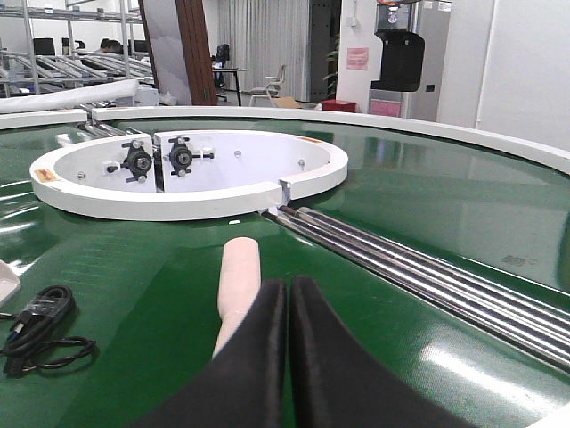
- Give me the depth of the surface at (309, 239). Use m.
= 0.631
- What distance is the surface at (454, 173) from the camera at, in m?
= 0.995
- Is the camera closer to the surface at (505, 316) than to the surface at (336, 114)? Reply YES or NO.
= YES
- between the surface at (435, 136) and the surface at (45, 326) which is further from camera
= surface at (435, 136)
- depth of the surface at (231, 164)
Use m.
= 1.207
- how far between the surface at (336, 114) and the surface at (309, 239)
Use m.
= 1.095
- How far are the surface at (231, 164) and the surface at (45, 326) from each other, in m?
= 0.836
